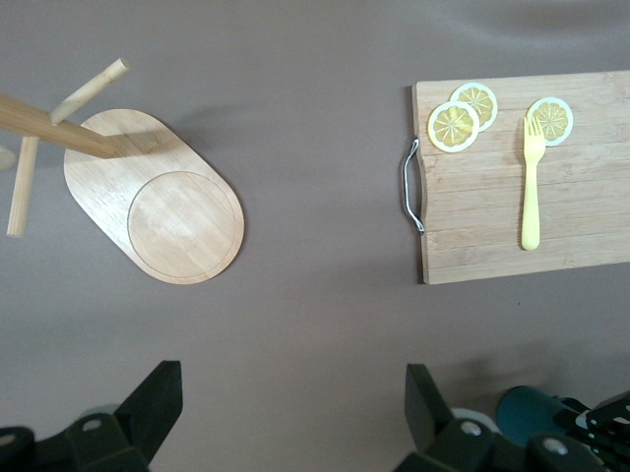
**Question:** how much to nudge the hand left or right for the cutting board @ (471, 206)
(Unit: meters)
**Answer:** 0.193 meters to the right

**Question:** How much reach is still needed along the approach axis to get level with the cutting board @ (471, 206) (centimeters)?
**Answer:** 29.9 centimeters

